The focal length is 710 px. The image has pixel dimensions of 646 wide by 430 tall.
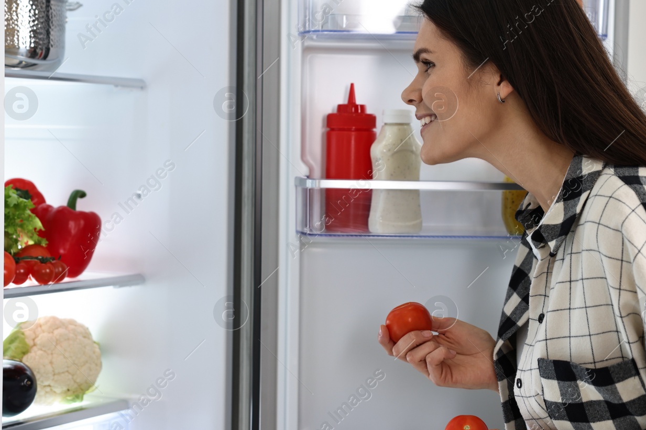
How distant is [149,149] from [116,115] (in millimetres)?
110

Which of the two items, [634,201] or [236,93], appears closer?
[634,201]

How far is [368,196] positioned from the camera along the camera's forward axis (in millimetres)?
1302

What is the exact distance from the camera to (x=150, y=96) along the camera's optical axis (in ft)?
4.64

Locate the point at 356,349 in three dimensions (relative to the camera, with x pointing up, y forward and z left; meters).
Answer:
(-0.25, 1.33, -0.06)

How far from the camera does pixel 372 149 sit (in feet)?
4.14

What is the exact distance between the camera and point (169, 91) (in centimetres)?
139

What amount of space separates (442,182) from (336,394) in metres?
0.44

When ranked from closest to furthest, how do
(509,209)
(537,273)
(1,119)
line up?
(1,119), (537,273), (509,209)

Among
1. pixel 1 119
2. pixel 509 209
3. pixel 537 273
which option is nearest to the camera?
pixel 1 119

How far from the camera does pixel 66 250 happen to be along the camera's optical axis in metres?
1.35

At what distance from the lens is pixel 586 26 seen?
1023 mm

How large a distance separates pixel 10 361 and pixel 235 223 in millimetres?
460

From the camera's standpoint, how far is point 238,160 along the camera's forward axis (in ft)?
4.55

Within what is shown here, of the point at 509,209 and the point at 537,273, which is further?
the point at 509,209

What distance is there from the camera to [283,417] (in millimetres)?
1315

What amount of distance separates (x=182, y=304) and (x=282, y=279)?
23 centimetres

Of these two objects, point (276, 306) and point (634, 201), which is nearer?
point (634, 201)

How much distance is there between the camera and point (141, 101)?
1.43 m

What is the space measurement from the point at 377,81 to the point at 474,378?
561 mm

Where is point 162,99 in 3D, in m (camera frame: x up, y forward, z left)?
(0.23, 1.40, 0.32)

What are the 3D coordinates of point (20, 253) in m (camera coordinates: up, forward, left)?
(-0.07, 1.27, 0.54)

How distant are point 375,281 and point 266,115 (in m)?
0.38
